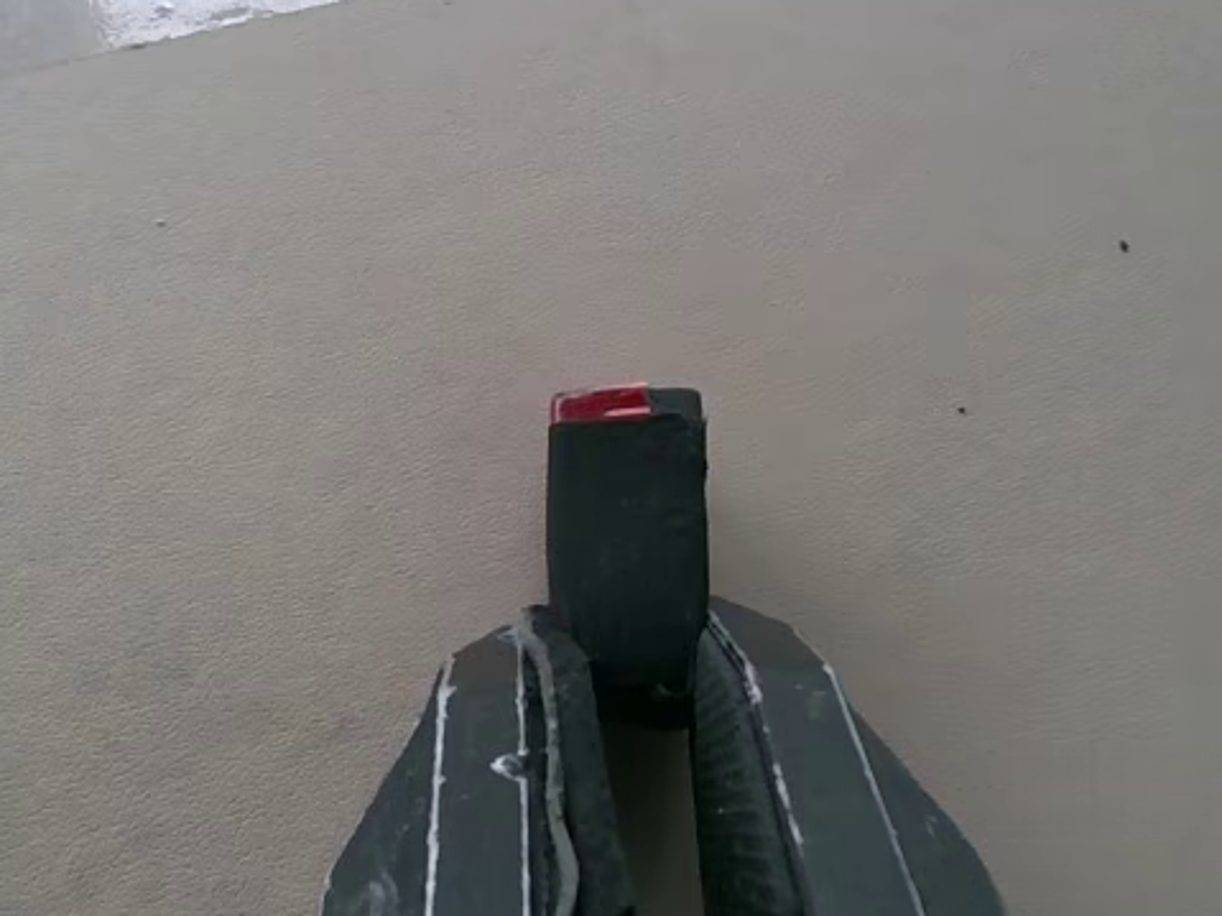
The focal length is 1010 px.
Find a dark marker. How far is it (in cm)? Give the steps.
Location: (626, 524)
Opposite edges: (627, 389), (627, 718)
Apparent span = 718 - 389 = 329 px
Real span ≈ 3.2 cm
Distance = focal length × real span / apparent span = 1010 × 3.2 / 329 = 9.8 cm
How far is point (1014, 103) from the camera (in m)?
0.141
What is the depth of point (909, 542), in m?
0.115
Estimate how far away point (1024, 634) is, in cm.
11.1
